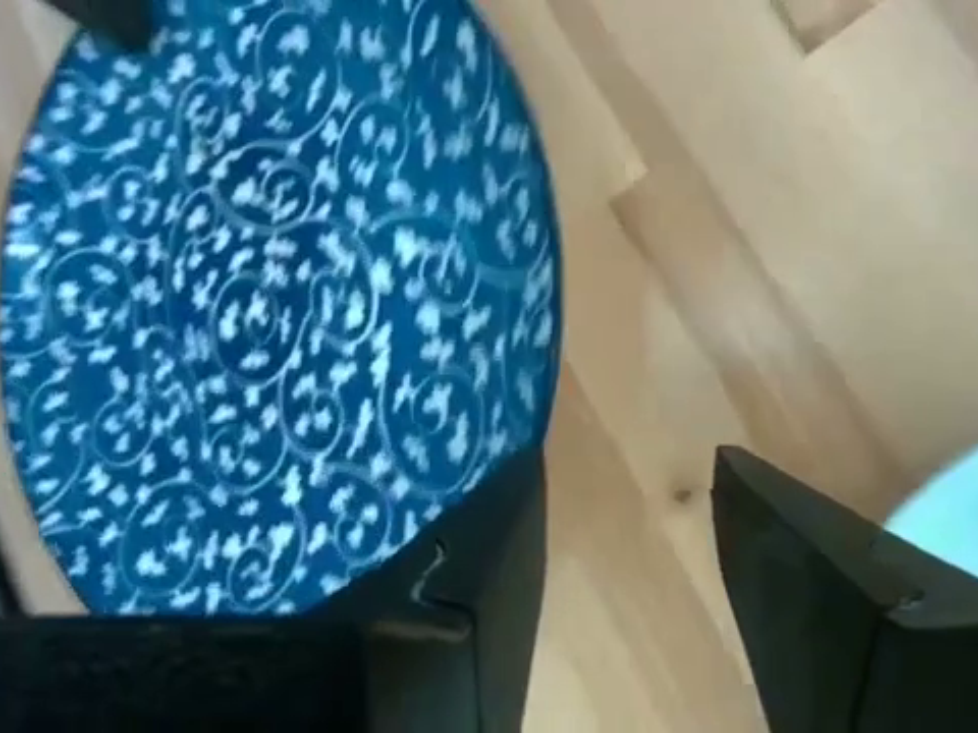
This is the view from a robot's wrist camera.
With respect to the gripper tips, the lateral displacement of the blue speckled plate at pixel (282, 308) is 96 millimetres to the left.
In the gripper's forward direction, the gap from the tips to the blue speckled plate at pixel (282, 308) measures 81 millimetres.
